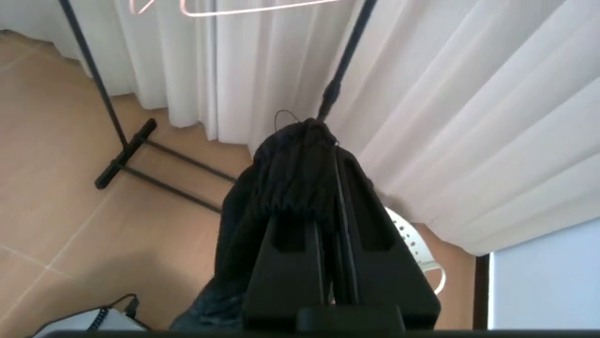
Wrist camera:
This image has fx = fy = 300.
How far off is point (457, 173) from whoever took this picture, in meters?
~1.100 m
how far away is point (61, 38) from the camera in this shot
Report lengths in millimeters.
~1461 mm
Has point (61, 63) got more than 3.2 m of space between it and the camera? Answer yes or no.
No
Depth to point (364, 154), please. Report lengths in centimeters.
~118.4 cm
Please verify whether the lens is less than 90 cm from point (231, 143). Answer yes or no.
No
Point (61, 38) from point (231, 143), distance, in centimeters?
~95.1 cm
